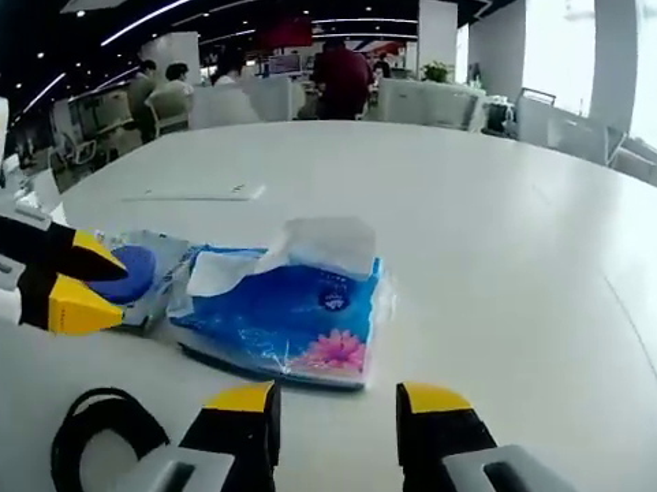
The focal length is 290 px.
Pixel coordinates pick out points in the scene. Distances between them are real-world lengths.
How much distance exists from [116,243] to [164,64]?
5.491 meters

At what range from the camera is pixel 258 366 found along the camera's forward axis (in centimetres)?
16.5

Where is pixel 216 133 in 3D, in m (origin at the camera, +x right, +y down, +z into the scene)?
(-0.378, -0.384, 0.874)

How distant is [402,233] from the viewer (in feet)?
1.003

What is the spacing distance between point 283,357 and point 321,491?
85mm

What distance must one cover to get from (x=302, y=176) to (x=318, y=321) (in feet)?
1.045

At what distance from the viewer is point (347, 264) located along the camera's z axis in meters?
0.176

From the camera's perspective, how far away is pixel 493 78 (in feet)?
10.738

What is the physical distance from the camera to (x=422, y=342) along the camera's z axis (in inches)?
7.39

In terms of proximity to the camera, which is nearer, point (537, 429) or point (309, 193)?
point (537, 429)

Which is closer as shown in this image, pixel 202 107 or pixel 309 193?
pixel 309 193

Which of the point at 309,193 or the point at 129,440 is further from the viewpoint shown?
the point at 309,193

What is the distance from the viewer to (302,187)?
41.4 centimetres

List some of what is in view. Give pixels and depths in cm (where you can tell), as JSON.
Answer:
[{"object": "black looped strap", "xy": [94, 439]}, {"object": "blue soft tissue pack", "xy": [292, 312], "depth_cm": 18.2}, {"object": "flat socket panel", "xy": [197, 194], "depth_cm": 41.8}, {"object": "white table", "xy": [511, 239], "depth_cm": 29.1}, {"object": "round blue lid", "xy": [133, 275], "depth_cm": 24.0}]

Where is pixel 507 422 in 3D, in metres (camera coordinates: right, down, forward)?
(0.111, 0.108, 0.128)

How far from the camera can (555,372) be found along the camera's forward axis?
0.150 m

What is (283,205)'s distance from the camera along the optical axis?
1.207ft

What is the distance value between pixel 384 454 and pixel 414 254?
18.9cm
